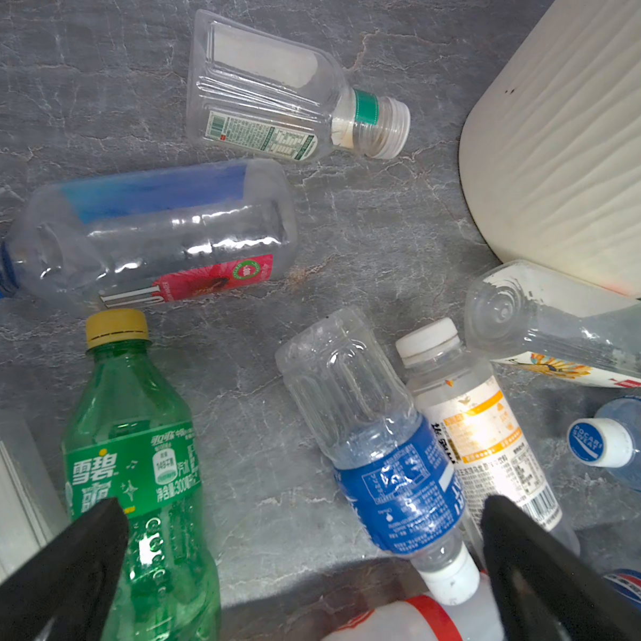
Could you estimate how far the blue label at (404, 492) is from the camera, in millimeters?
About 187 mm.

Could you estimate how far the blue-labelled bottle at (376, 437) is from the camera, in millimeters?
About 193 mm.

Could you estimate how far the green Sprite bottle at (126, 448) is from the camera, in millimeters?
About 162 mm.

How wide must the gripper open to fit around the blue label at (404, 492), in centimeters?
My estimate is 5.7 cm.

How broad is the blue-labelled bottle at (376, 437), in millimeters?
I'd say 58 mm.

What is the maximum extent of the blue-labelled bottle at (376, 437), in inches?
Approximately 6.5 in.

